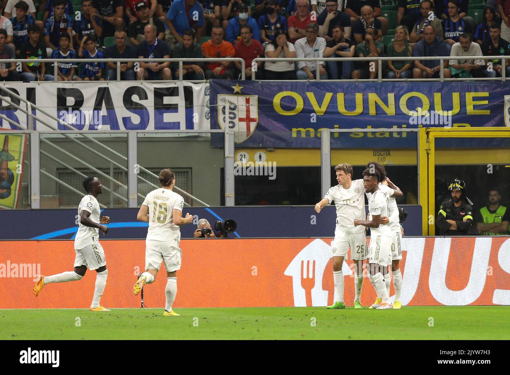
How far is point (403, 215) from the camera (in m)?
14.33
